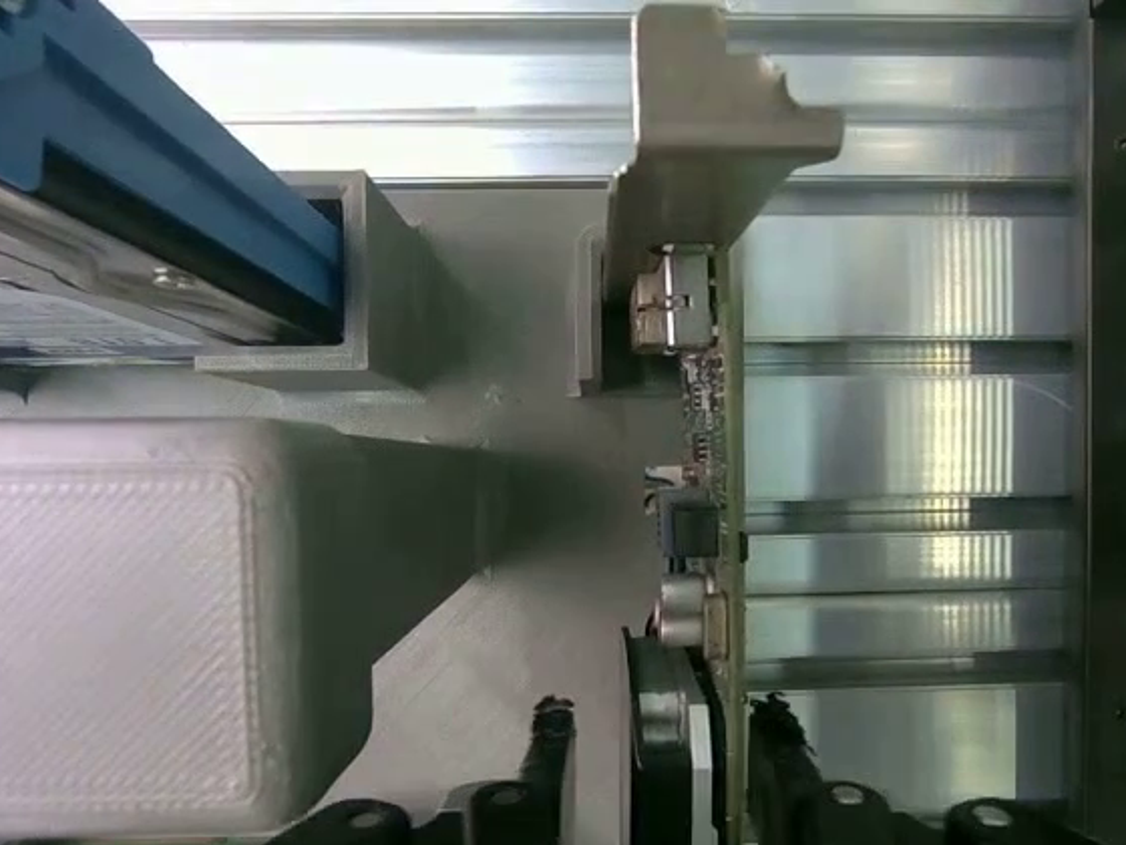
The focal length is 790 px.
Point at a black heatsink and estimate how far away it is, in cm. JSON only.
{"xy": [672, 803], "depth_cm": 11.3}
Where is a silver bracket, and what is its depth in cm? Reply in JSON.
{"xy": [706, 123], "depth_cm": 7.0}
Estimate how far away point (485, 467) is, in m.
0.192
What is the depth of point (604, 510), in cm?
19.3
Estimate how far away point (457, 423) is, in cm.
19.1
